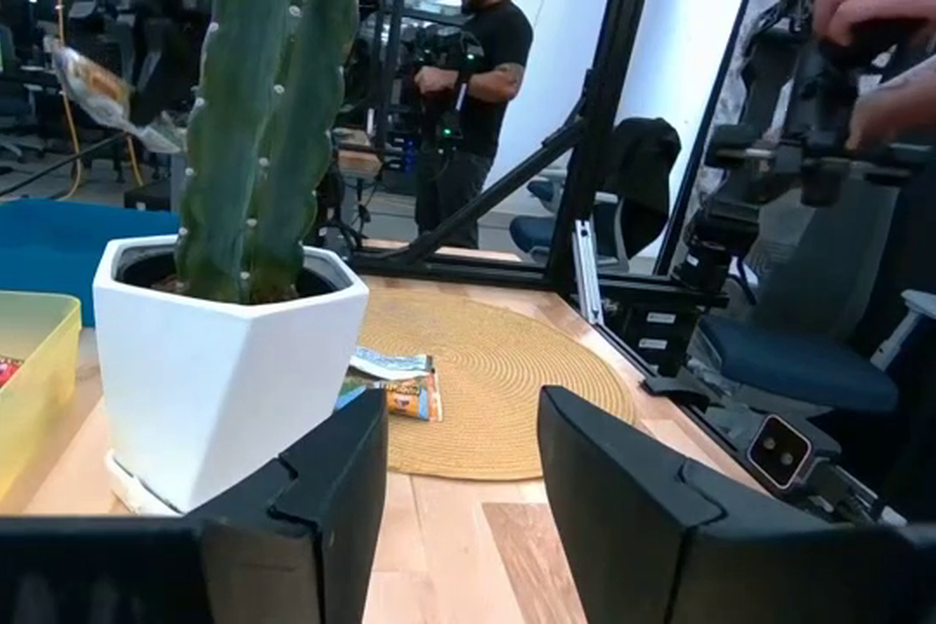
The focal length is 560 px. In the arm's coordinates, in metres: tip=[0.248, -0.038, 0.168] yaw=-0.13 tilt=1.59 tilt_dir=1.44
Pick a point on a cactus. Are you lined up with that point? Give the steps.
Cactus: at (279, 40)
Spot straight below the gripper: below the picture
Error right in the picture ≈ -0.083 m
Error up in the picture ≈ 0.172 m
Picture right, in the arm's axes = (cos(yaw), sin(yaw)) = (cos(-0.13), sin(-0.13)) = (0.992, -0.130)
Picture up, in the arm's axes = (-sin(yaw), cos(yaw)) = (0.130, 0.992)
Move = error right · picture right + error up · picture up = -0.083 · (0.992, -0.130) + 0.172 · (0.130, 0.992) = (-0.060, 0.181) m
Target = tip + move = (0.248, -0.038) + (-0.060, 0.181) = (0.188, 0.143) m
Length of the move = √((-0.060)² + 0.181²) = 0.191 m
Lined up (within 0.02 m)? 0.191 ≥ 0.02, so no
